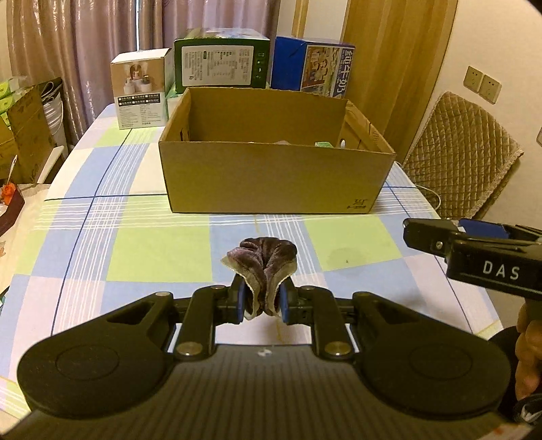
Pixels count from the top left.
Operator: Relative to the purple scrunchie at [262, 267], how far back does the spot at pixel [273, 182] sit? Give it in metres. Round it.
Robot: 0.21 meters
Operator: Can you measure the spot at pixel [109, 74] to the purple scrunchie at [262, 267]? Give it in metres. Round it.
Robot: 1.70 meters
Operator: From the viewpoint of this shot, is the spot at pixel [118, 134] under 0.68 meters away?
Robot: yes
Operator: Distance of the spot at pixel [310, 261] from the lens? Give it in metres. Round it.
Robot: 0.35 meters
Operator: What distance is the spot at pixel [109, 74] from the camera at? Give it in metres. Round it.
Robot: 1.19 meters
